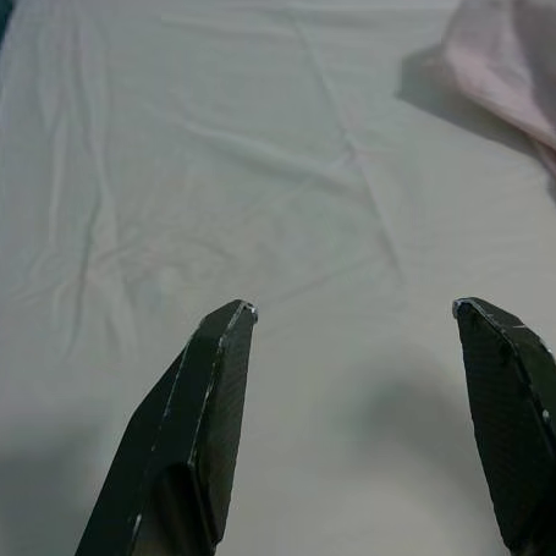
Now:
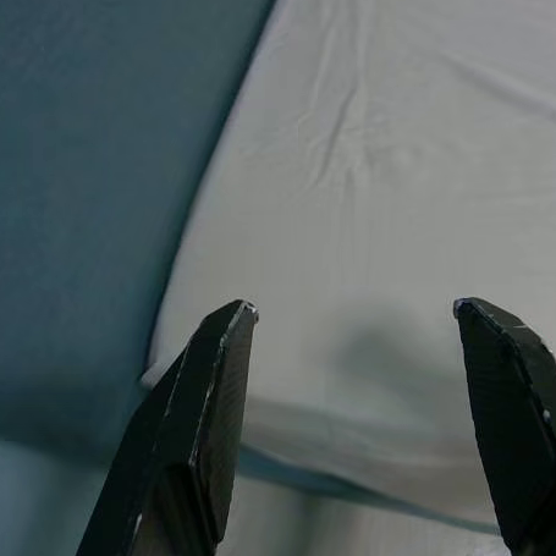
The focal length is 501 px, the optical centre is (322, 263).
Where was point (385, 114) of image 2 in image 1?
[139, 226]
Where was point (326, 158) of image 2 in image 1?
[78, 306]
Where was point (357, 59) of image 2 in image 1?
[96, 161]
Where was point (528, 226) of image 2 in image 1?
[317, 330]
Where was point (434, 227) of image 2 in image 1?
hidden
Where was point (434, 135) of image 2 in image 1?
[197, 239]
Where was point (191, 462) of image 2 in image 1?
on the gripper
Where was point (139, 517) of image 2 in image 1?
on the gripper
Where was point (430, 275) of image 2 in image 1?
hidden
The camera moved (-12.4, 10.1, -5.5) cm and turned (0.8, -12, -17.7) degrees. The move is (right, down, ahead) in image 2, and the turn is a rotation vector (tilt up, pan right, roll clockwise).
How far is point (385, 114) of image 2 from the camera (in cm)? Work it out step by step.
In image 1: (139, 226)
Lens distortion: small
With the camera's turn undone = (139, 226) rotated by (-0.8, 12, 17.7) degrees = (267, 199)
Parallax in x = 267 - 385 = -118 px
Pixels from centre = 267 - 322 = -55 px
Depth = (focal length * move right - pixels from centre * move ahead) / parallax = (501 * (-12.4) - (-55) * (-5.5)) / (-118) = (-6212.4 - 302.5) / (-118) = -6514.9 / (-118) = 55.2 cm
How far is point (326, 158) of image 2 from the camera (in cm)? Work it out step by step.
In image 1: (78, 306)
Lens distortion: small
With the camera's turn undone = (78, 306) rotated by (-0.8, 12, 17.7) degrees = (194, 254)
Parallax in x = 194 - 326 = -132 px
Pixels from centre = 194 - 322 = -128 px
Depth = (focal length * move right - pixels from centre * move ahead) / parallax = (501 * (-12.4) - (-128) * (-5.5)) / (-132) = (-6212.4 - 704) / (-132) = -6916.4 / (-132) = 52.4 cm
